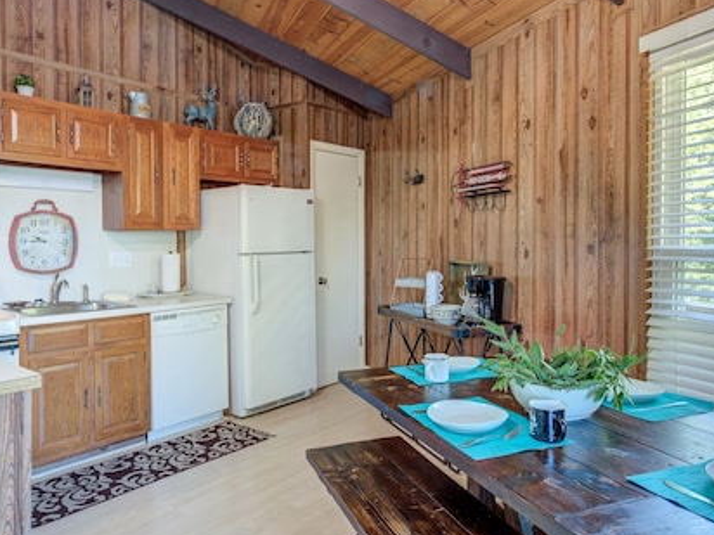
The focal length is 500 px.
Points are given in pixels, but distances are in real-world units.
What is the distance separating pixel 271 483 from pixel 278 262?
66.5 inches

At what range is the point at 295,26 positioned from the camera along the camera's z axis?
3.80 m

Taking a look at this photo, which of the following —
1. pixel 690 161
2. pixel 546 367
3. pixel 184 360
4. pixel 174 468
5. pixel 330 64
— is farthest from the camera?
pixel 330 64

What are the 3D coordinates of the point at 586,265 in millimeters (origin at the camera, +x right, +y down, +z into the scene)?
(1233, -13, 2694)

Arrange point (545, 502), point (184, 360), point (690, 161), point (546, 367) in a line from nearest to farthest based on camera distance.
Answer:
point (545, 502)
point (546, 367)
point (690, 161)
point (184, 360)

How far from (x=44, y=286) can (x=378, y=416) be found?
8.10 ft

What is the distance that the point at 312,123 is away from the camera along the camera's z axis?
180 inches

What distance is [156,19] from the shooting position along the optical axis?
12.7 feet

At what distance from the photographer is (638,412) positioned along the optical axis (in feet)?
5.31

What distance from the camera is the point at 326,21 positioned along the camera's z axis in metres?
3.60

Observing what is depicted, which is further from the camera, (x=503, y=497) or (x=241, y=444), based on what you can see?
(x=241, y=444)

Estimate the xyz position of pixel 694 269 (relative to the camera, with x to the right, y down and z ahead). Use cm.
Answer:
(148, 0, 220)

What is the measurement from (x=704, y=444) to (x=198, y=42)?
4.24m

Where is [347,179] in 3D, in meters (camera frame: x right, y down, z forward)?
(-0.09, -0.86, 4.81)

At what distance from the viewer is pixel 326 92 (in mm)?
4657

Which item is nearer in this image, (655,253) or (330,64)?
(655,253)

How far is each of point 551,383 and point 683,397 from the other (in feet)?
2.02

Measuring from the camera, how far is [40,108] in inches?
117

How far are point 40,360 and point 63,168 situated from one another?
1338mm

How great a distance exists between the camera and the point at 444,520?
5.08ft

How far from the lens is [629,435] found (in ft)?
4.72

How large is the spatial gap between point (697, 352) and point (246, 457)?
2.45 metres

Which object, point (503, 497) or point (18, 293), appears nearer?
point (503, 497)
